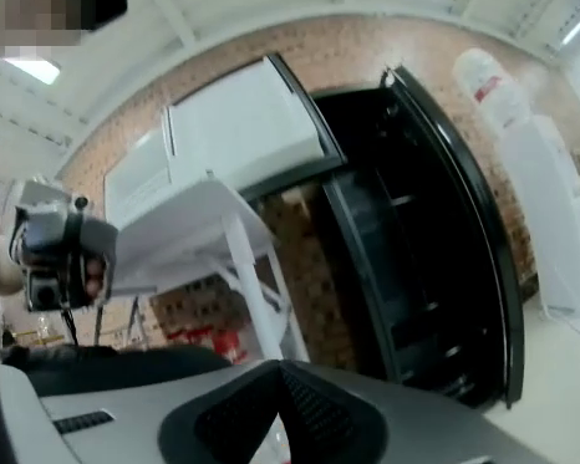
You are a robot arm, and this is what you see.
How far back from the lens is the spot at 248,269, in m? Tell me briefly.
Around 0.307 meters.

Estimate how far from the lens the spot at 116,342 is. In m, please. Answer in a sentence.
It's about 0.775 meters away.

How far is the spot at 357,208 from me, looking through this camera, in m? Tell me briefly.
Depth: 0.720 meters.

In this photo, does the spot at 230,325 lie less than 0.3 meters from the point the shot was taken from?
nope

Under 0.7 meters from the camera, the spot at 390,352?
yep

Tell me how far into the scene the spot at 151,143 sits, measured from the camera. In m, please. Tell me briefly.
Close to 0.565 meters.

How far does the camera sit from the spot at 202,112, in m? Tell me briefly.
Estimated at 0.452 meters.

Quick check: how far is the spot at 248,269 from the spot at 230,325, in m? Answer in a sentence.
That's roughly 0.593 meters.

